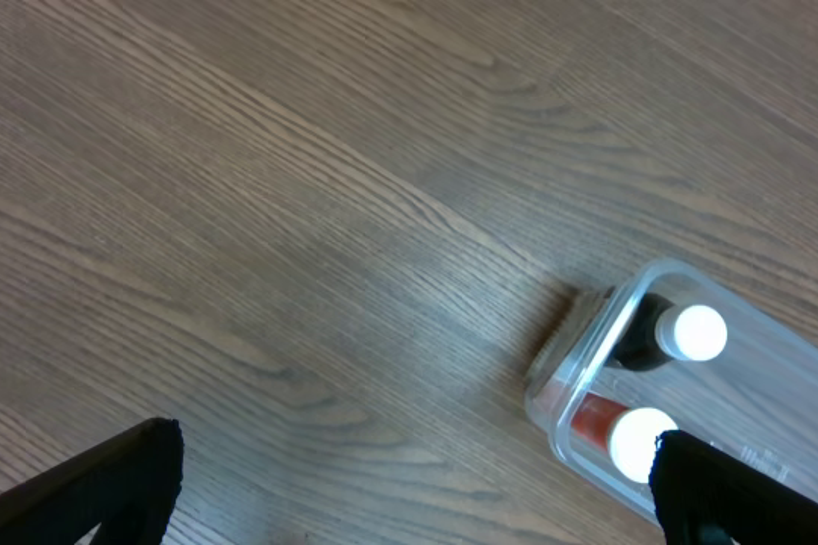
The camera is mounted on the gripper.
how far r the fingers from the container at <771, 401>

40.4 centimeters

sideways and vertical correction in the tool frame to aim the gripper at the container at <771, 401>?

27.8 centimeters to the right, 18.5 centimeters down

